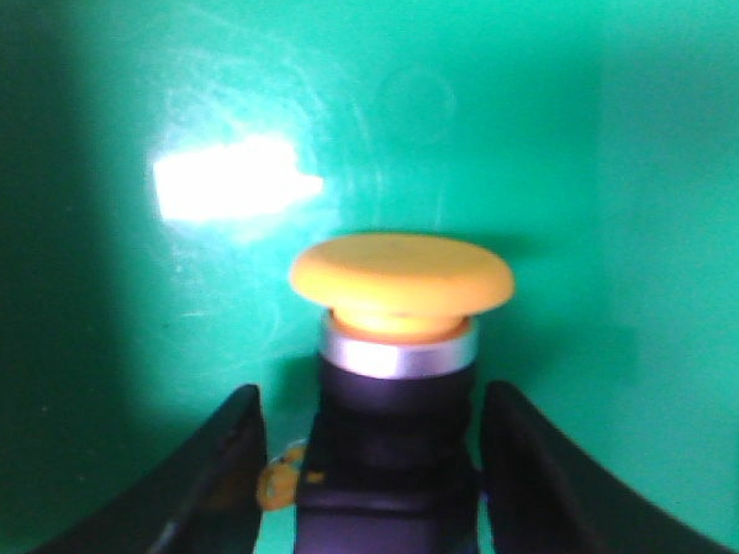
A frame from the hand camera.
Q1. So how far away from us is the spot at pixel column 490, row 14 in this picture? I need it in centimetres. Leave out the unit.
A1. 12

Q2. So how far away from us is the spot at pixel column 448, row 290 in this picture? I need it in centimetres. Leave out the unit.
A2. 10

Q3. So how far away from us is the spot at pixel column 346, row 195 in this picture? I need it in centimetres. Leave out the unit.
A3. 13

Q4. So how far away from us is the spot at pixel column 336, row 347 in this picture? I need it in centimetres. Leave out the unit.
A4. 11

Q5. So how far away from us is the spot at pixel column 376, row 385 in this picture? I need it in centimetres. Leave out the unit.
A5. 10

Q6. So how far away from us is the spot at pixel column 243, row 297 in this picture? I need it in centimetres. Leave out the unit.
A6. 13

